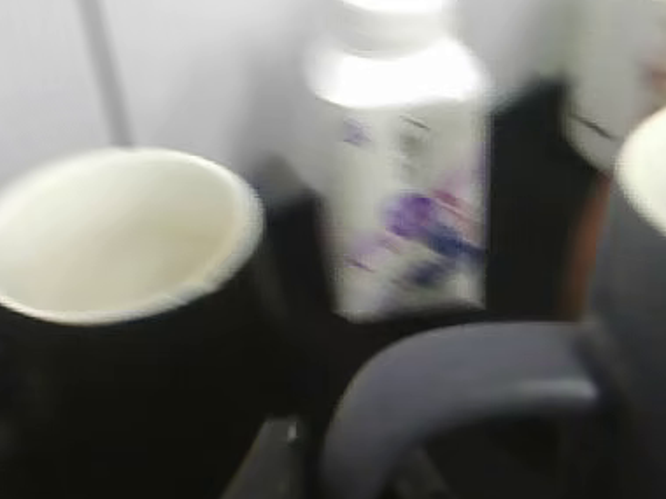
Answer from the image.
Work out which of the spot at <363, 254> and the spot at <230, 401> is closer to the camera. the spot at <230, 401>
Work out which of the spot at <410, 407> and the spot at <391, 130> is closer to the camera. the spot at <410, 407>
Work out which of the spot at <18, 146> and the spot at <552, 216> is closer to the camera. the spot at <18, 146>
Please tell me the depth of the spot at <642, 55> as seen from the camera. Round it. 0.37 m
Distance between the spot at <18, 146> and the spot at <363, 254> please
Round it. 0.13 m
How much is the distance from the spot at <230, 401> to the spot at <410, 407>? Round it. 0.17 m
